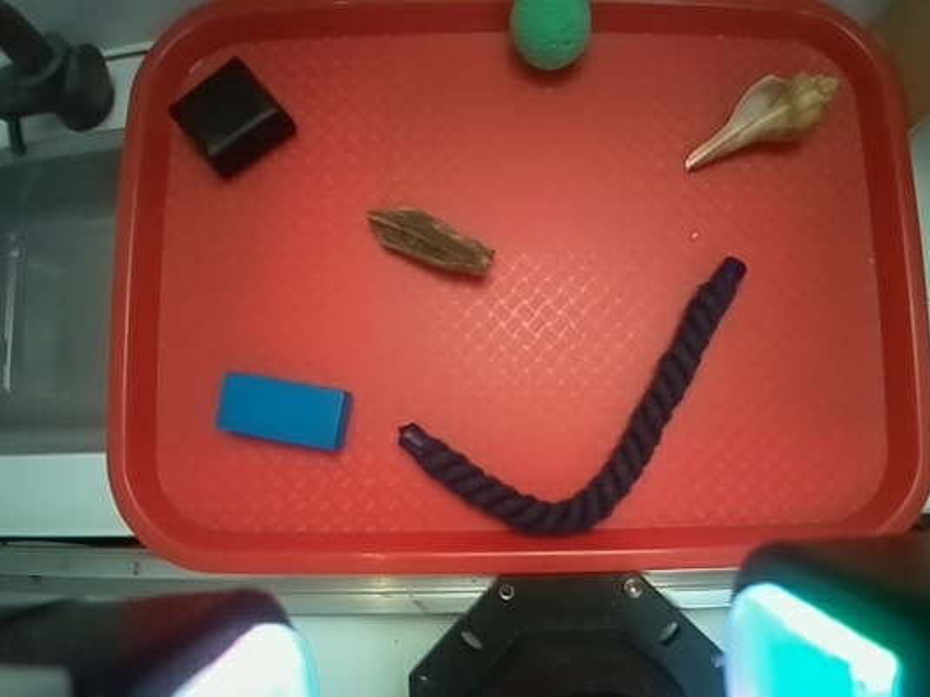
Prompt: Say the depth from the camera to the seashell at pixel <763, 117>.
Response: 30.3 centimetres

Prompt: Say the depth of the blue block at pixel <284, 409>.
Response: 28.5 centimetres

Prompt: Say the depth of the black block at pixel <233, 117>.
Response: 28.6 centimetres

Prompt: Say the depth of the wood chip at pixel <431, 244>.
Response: 29.7 centimetres

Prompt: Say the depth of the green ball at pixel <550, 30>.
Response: 28.4 centimetres

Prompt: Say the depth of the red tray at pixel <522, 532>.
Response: 29.5 centimetres

